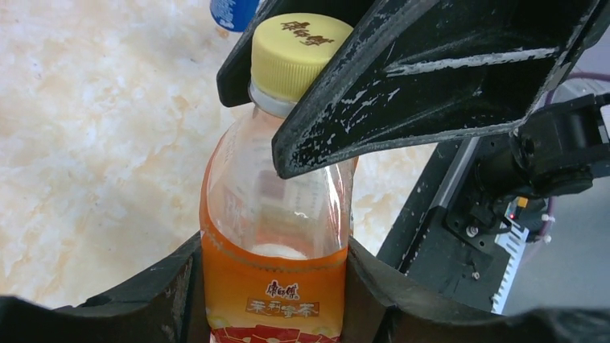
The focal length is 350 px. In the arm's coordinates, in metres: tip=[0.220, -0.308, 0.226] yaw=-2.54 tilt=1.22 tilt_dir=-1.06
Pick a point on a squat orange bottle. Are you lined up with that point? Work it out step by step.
Squat orange bottle: pixel (274, 221)
Going straight down, the gripper lands at: (274, 238)
Offset right in the image ~ -0.011 m
Offset up in the image ~ -0.004 m
Image right, in the arm's axes = (cos(yaw), sin(yaw)) = (cos(-2.54), sin(-2.54)) = (-0.824, -0.566)
Image up, in the arm's axes = (-sin(yaw), cos(yaw)) = (0.566, -0.824)
Move = offset right * image right + offset up * image up = -0.011 * (-0.824, -0.566) + (-0.004) * (0.566, -0.824) = (0.007, 0.010) m
Target = tip + move = (0.220, -0.308) + (0.007, 0.010) = (0.227, -0.298) m
Distance to move = sqrt(0.007**2 + 0.010**2) = 0.012 m
Lined up (within 0.02 m)? 0.012 < 0.02, so yes
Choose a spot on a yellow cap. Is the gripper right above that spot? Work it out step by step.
Yellow cap: pixel (298, 39)
Going straight down, the gripper lands at: (274, 238)
Offset right in the image ~ -0.012 m (measured parallel to the ground, though from here the point appears right of the landing spot)
Offset up in the image ~ 0.037 m
Image right, in the arm's axes = (cos(yaw), sin(yaw)) = (cos(-2.54), sin(-2.54)) = (-0.824, -0.566)
Image up, in the arm's axes = (-sin(yaw), cos(yaw)) = (0.566, -0.824)
Move = offset right * image right + offset up * image up = -0.012 * (-0.824, -0.566) + 0.037 * (0.566, -0.824) = (0.031, -0.024) m
Target = tip + move = (0.220, -0.308) + (0.031, -0.024) = (0.251, -0.332) m
Distance to move = sqrt(0.031**2 + (-0.024)**2) = 0.039 m
Lined up (within 0.02 m)? 0.039 >= 0.02, so no
